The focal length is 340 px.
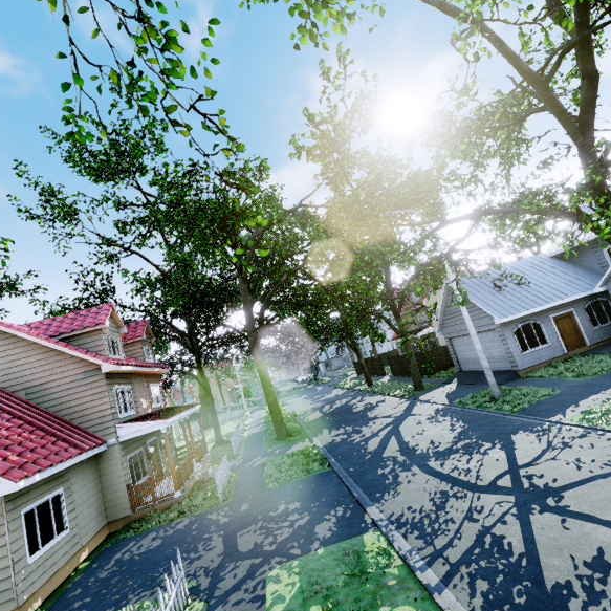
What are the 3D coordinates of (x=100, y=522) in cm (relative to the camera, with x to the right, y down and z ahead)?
(-776, 819, 1295)

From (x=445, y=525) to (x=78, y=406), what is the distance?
14.2 metres

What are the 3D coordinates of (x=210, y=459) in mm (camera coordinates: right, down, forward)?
(-5844, 9442, 20874)

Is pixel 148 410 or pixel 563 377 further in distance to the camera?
pixel 148 410

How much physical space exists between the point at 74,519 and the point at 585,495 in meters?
14.7

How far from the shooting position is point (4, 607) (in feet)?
28.0

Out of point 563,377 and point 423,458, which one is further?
point 563,377

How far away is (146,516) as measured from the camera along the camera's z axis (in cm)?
1365

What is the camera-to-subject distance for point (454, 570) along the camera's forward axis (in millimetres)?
6077

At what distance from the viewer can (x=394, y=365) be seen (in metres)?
35.1

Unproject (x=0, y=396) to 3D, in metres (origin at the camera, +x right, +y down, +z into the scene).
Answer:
(-11.68, 3.48, 13.09)

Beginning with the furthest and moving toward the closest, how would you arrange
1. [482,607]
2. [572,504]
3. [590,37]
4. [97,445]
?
[97,445] → [590,37] → [572,504] → [482,607]

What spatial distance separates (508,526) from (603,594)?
2060 millimetres

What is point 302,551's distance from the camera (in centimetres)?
802

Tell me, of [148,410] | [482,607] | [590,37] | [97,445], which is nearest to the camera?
[482,607]

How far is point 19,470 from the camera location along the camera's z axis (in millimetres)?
9236

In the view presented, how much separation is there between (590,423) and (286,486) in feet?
33.6

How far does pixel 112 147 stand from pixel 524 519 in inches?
1319

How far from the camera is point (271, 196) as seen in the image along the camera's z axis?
72.6ft

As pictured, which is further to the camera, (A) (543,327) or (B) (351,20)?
(A) (543,327)

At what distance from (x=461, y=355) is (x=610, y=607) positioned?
64.8 feet

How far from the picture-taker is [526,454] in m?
9.52

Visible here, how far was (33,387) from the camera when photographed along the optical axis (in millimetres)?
14043
